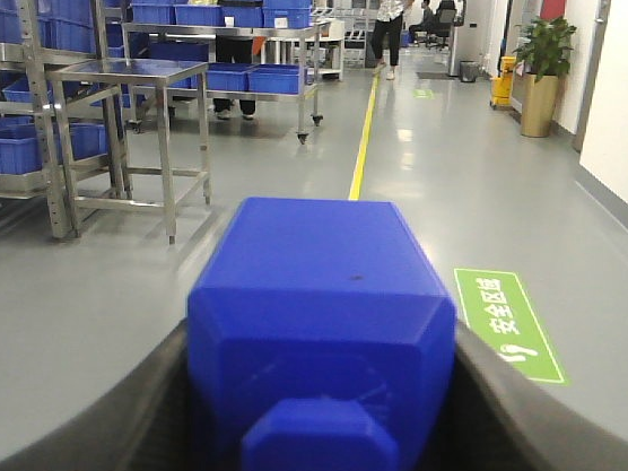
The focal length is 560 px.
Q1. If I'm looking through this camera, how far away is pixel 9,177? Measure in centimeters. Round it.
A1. 237 cm

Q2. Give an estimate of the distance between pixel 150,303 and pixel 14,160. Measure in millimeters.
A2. 886 mm

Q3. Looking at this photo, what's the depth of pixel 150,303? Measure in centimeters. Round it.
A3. 212 cm

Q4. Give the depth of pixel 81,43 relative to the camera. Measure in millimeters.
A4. 2755 mm

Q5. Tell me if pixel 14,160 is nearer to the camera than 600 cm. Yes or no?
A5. yes

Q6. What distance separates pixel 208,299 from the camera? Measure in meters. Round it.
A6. 0.09 m

